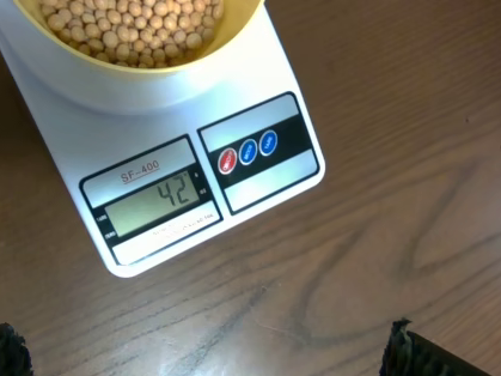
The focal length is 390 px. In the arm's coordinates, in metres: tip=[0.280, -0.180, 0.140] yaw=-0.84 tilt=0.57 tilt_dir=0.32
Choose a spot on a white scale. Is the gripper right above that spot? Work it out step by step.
White scale: at (176, 167)
Where the gripper would land: (146, 285)
Offset right in the picture ≈ 0.014 m
Offset up in the picture ≈ 0.069 m
Picture right, in the arm's axes = (cos(yaw), sin(yaw)) = (cos(-0.84), sin(-0.84)) = (0.667, -0.745)
Picture up, in the arm's axes = (-sin(yaw), cos(yaw)) = (0.745, 0.667)
Move = offset right × picture right + offset up × picture up = 0.014 × (0.667, -0.745) + 0.069 × (0.745, 0.667) = (0.061, 0.036) m
Target = tip + move = (0.280, -0.180) + (0.061, 0.036) = (0.341, -0.144) m
Distance to move = √(0.061² + 0.036²) = 0.071 m
Lined up (within 0.02 m)? 0.071 ≥ 0.02, so no
